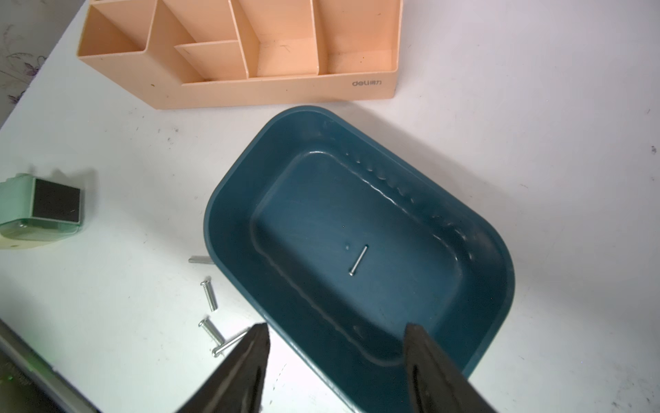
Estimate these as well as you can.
depth reading for point column 118, row 294 (cm):
28.2
point column 596, row 146 camera range (cm):
23.8
depth to point column 393, row 76 (cm):
24.0
which farther point column 371, row 348 or point column 328, row 380:
point column 371, row 348
point column 385, row 265 depth estimate (cm):
24.4
distance camera to point column 291, row 129 (cm):
24.5
